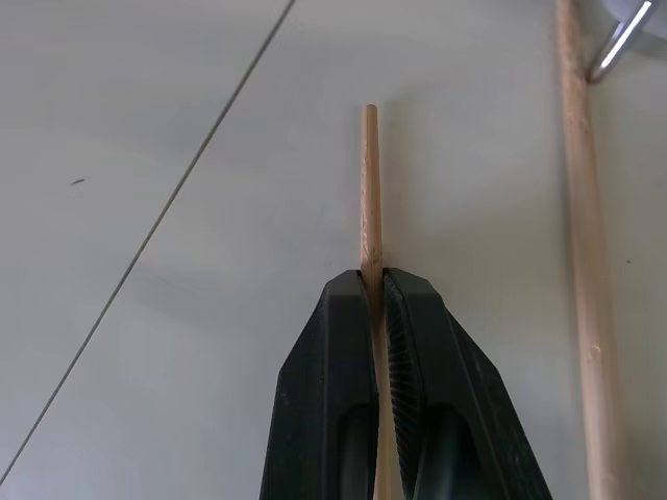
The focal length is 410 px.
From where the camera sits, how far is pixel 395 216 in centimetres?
10.7

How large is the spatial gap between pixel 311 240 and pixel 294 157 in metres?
0.025

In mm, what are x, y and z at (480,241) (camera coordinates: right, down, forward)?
(37, -3, 103)

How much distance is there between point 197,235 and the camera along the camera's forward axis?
0.399 ft

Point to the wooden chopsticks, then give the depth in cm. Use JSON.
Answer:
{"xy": [370, 188], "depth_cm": 10.8}

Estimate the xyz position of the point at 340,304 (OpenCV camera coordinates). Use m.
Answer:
(0.001, 0.010, 0.076)

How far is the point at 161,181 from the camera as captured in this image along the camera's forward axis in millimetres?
128

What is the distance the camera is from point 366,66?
0.118m

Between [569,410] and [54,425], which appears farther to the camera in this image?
[54,425]

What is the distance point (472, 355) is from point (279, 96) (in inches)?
3.65

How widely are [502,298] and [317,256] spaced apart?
48 mm

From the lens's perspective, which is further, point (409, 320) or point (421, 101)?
point (421, 101)

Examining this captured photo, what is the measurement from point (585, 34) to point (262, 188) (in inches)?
3.69

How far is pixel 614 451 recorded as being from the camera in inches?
3.58

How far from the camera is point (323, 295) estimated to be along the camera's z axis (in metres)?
0.083

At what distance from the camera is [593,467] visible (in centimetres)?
9.1

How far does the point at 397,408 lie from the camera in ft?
0.244
